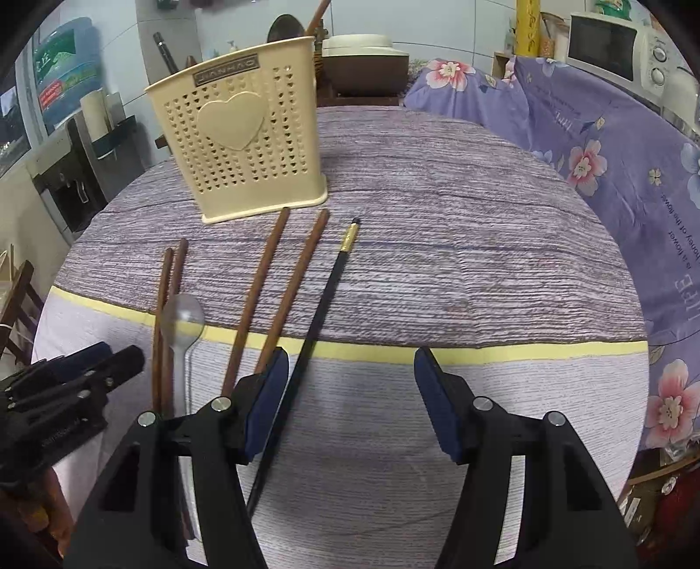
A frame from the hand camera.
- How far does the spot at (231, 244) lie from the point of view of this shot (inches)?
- The camera is separated from the spot at (231, 244) by 8.7 in.
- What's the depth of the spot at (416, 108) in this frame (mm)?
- Measured from the camera, the spot at (416, 108) is 598 mm away.
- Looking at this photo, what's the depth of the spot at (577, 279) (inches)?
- In camera coordinates, the spot at (577, 279) has a depth of 6.5 in.
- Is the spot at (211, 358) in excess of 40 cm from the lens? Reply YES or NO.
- NO
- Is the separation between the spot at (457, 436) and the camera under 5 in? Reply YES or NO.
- YES
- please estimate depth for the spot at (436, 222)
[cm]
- In camera coordinates, the spot at (436, 222) has a depth of 22.2 cm.
